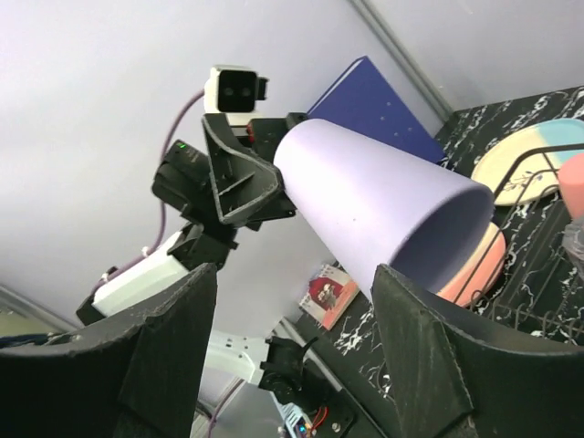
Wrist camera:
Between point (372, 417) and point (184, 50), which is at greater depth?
Point (184, 50)
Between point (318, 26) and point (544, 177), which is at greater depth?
Point (318, 26)
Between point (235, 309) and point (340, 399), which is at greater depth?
Point (235, 309)
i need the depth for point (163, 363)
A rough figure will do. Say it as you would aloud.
Ninety-one millimetres
